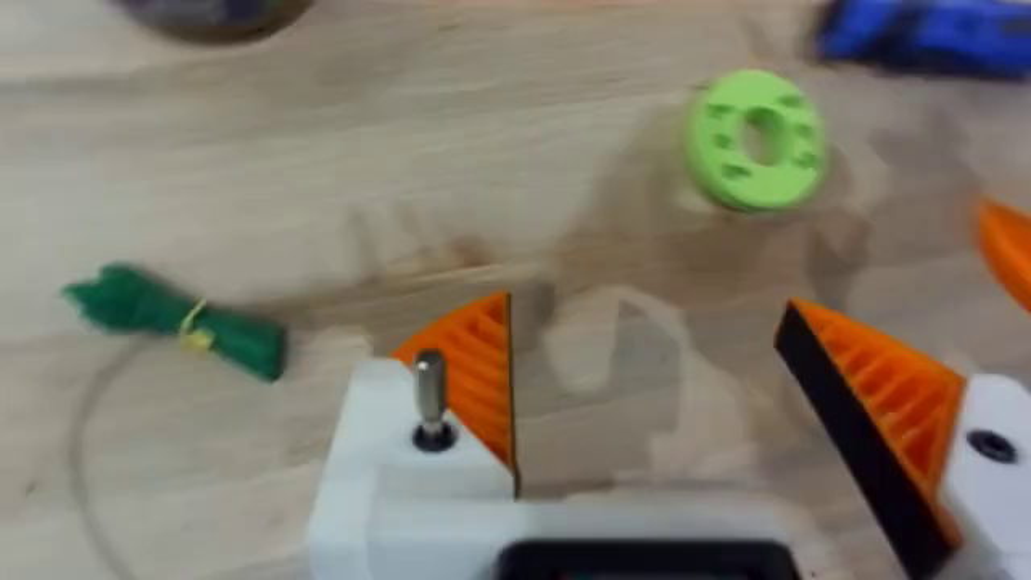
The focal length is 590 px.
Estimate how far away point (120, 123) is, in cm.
31.3
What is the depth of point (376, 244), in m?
0.334
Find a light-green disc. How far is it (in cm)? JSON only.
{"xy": [757, 136], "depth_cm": 38.9}
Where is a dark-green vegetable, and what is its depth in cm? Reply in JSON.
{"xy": [169, 314], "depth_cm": 28.9}
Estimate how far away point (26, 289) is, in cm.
29.7
